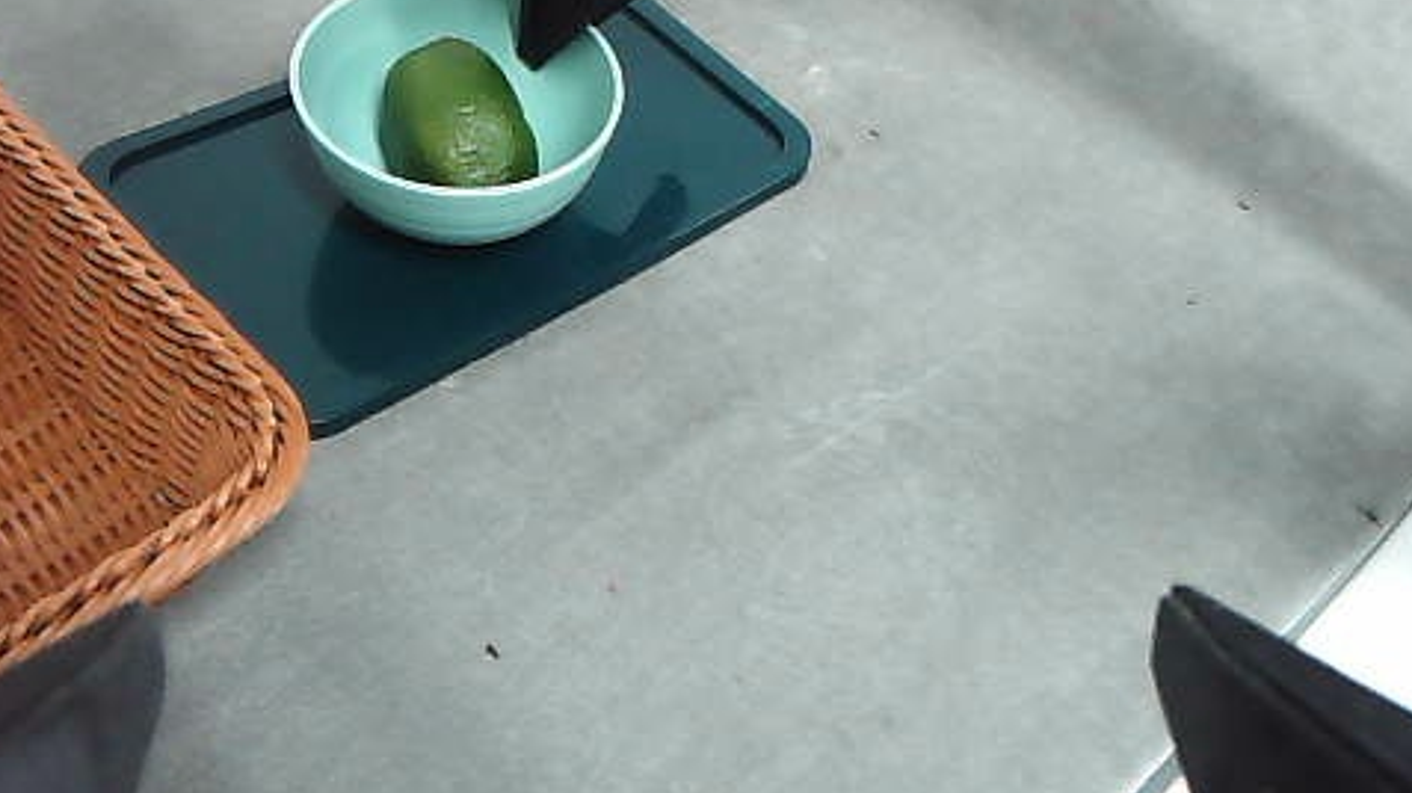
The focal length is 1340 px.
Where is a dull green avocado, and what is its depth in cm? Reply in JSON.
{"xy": [457, 113], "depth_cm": 50.2}
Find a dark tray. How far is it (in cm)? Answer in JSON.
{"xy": [436, 294], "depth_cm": 50.4}
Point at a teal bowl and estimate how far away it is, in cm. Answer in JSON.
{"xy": [353, 167], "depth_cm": 47.3}
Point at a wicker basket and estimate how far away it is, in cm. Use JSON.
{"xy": [22, 457], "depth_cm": 42.7}
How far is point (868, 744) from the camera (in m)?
0.408
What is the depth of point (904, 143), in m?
0.602
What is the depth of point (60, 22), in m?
0.584
